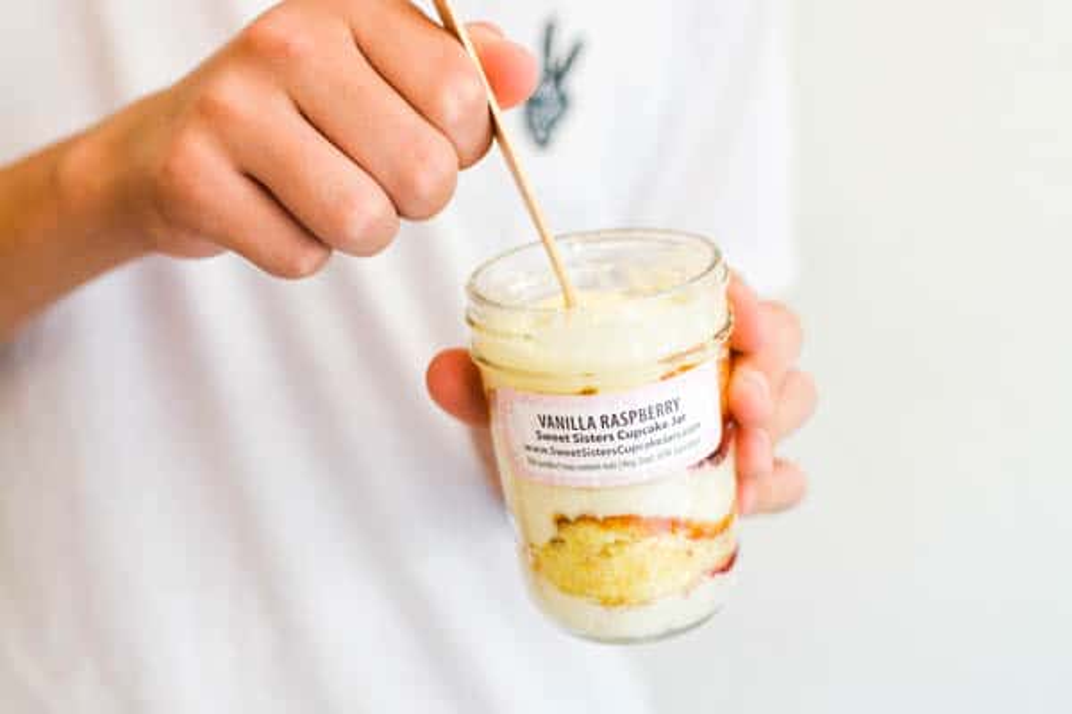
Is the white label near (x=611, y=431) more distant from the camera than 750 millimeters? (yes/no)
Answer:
no
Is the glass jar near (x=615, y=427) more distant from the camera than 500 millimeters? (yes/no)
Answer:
no
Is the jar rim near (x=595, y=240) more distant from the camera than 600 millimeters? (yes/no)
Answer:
no
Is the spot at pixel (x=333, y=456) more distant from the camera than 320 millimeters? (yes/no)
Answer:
yes
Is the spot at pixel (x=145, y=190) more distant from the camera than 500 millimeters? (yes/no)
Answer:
no
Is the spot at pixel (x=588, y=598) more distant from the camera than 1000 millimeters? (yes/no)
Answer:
no
